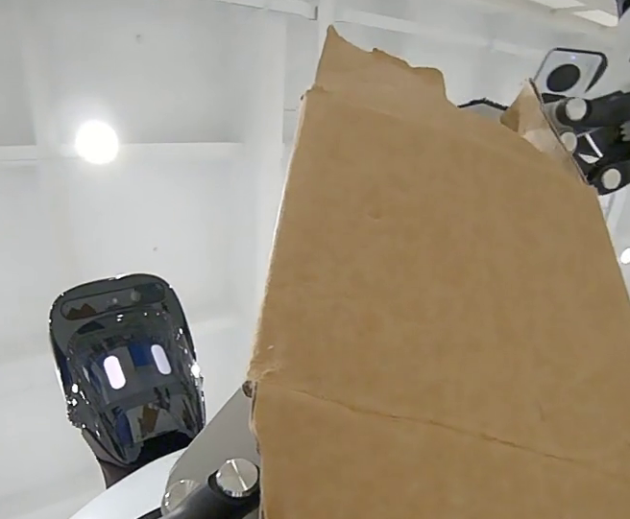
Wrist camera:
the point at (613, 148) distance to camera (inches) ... 7.6
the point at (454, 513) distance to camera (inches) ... 2.4
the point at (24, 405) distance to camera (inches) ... 130.6
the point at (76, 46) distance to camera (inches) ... 116.2
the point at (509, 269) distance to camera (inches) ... 3.6
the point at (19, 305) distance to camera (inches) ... 124.0
